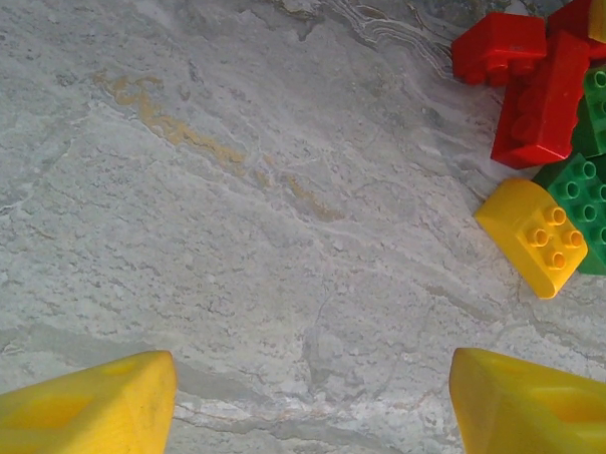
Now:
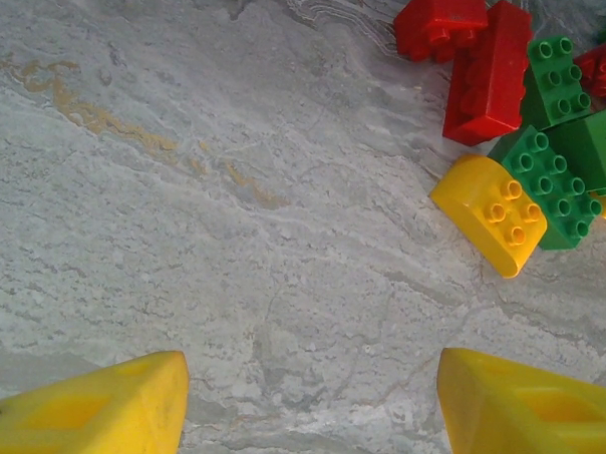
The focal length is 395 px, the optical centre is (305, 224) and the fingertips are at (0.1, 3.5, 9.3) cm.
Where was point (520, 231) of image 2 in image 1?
[560, 257]
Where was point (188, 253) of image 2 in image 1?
[249, 258]
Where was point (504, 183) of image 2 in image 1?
[548, 210]
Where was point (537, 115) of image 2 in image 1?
[586, 144]
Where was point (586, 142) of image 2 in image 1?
out of view
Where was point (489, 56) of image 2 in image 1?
[544, 86]
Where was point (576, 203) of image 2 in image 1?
out of view
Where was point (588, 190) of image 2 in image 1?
out of view
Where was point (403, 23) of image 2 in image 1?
[462, 49]
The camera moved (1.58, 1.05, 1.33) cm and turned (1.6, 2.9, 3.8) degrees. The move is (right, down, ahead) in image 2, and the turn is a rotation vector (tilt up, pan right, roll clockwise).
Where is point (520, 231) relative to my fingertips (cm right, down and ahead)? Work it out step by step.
Same point in image 1: (560, 257)
Lens distortion: small
With the camera's turn undone = (560, 257) rotated by (-1.6, -2.9, -3.8) degrees = (535, 251)
Disparity in y = 251 - 231 = 20 px
Pixels from centre = 251 - 224 = 27 px
Depth = (focal length * move down - pixels from centre * move ahead) / disparity = (395 * 1.05 - 27 * 1.33) / 20 = (414.75 - 35.91) / 20 = 378.84 / 20 = 18.9 cm
Right of the camera = (x - centre x) * depth / focal length = (520 - 305) * 18.9 / 395 = 10.3 cm
Down from the camera = (y - centre y) * depth / focal length = (231 - 224) * 18.9 / 395 = 0.3 cm
From the fingertips = (right, down, depth) - fingertips = (10.3, 0.3, 18.9) - (0.1, 3.5, 9.3) = (10.2, -3.2, 9.6) cm
Would the fingertips close on that exact spot? no
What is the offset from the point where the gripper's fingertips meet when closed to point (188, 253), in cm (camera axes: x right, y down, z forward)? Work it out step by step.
Same point in image 1: (249, 258)
Lens distortion: small
With the camera's turn undone = (249, 258) rotated by (-1.6, -2.9, -3.8) degrees = (231, 274)
Disparity in x = 231 - 188 = 43 px
Pixels from centre = 231 - 305 = -74 px
Depth = (focal length * move right - pixels from centre * move ahead) / disparity = (395 * 1.58 - (-74) * 1.33) / 43 = (624.1 - (-98.42)) / 43 = 722.52 / 43 = 16.8 cm
Right of the camera = (x - centre x) * depth / focal length = (188 - 305) * 16.8 / 395 = -5.0 cm
Down from the camera = (y - centre y) * depth / focal length = (253 - 224) * 16.8 / 395 = 1.2 cm
From the fingertips = (right, down, depth) - fingertips = (-5.0, 1.2, 16.8) - (0.1, 3.5, 9.3) = (-5.1, -2.3, 7.5) cm
Would the fingertips close on that exact spot? no
